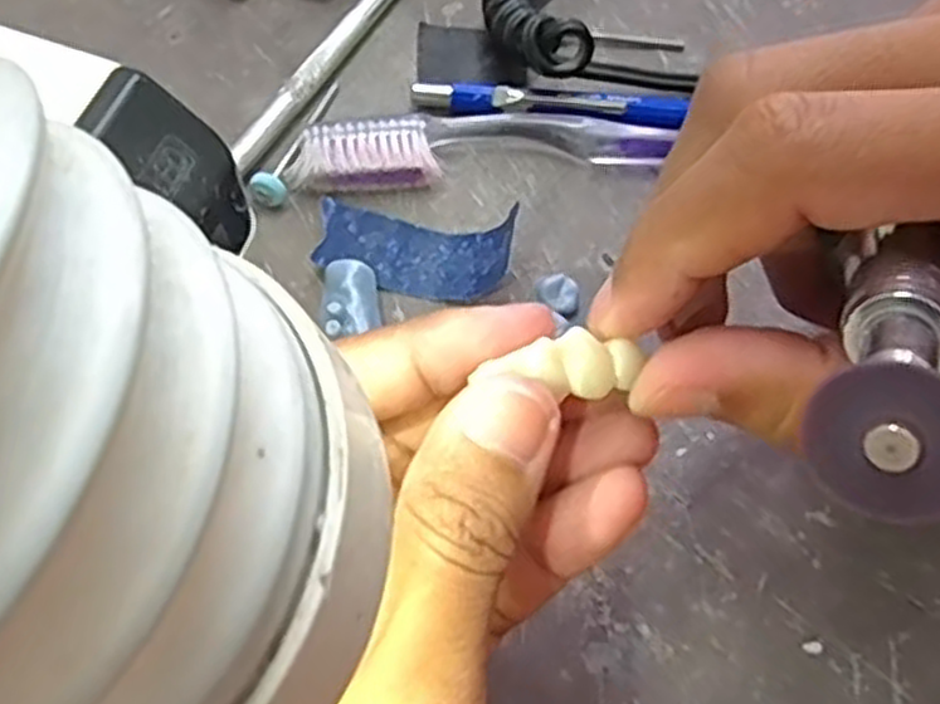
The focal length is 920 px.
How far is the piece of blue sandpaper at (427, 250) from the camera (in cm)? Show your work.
Edge pixels: (311, 253), (510, 259)
Real span ≈ 5.2 cm
Span in the image = √((510 − 311)² + (259 − 253)²) = 199 px
Depth = focal length × real span ÷ span in the image = 920 × 5.2 ÷ 199 = 24.0 cm
